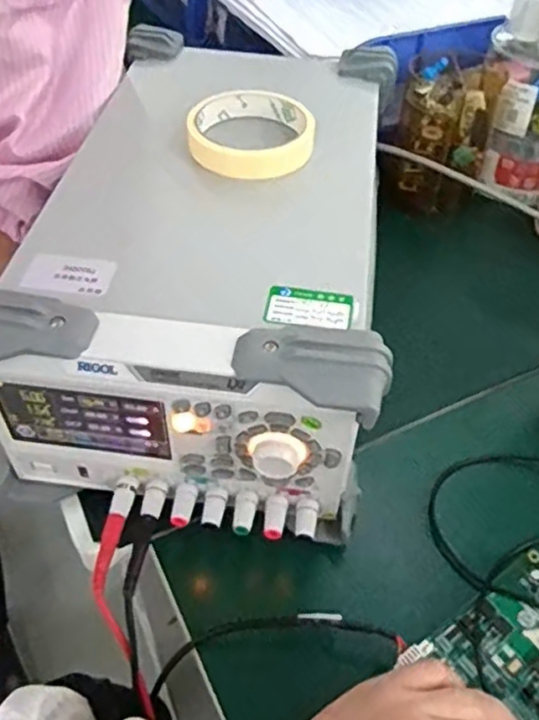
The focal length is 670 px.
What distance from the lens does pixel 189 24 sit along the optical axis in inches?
35.44

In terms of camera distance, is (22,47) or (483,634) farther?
(22,47)

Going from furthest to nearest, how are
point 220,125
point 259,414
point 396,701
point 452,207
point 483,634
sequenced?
1. point 452,207
2. point 220,125
3. point 483,634
4. point 259,414
5. point 396,701

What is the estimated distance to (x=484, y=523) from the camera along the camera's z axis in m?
0.455

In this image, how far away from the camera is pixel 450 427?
0.508 meters

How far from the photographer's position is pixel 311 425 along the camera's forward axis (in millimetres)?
362

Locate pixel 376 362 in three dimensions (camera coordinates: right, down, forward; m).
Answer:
(0.055, 0.002, 0.340)

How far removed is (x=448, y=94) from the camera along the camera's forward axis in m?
0.614

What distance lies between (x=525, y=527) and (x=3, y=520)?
1103mm

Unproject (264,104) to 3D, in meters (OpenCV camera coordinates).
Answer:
(-0.004, -0.197, 0.517)

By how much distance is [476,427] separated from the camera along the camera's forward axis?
0.510 metres

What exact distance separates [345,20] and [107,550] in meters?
0.691

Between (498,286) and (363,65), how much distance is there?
0.248m

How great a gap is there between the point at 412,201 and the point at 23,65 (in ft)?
1.254

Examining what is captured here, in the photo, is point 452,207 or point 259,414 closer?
point 259,414

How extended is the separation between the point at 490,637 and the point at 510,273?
1.259ft

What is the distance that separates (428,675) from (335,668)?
0.074 metres

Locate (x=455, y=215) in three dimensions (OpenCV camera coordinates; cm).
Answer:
(19.3, -15.0, 69.1)

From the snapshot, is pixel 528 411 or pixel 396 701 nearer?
pixel 396 701

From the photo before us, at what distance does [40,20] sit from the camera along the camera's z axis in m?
0.542

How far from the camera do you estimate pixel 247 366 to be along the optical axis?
1.130ft

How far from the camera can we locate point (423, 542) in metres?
0.447

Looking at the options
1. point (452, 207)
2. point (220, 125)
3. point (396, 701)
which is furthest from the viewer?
point (452, 207)
